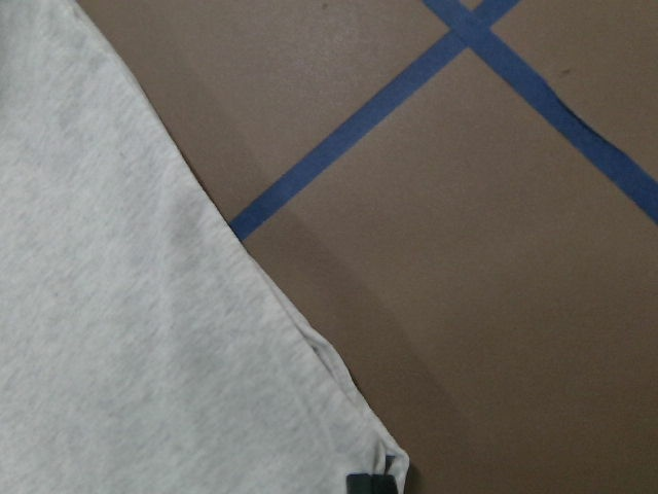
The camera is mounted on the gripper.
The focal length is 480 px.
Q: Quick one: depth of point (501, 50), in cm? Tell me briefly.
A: Roughly 17.9cm from the viewpoint.
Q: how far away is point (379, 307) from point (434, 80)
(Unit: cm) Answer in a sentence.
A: I'd say 9.0cm.
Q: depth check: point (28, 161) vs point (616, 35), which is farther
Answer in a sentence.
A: Point (28, 161) is further away.
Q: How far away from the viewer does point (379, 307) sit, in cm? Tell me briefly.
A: Roughly 17.4cm from the viewpoint.
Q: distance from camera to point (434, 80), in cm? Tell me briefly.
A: Approximately 18.4cm.
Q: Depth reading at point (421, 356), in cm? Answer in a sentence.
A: Its depth is about 16.7cm.
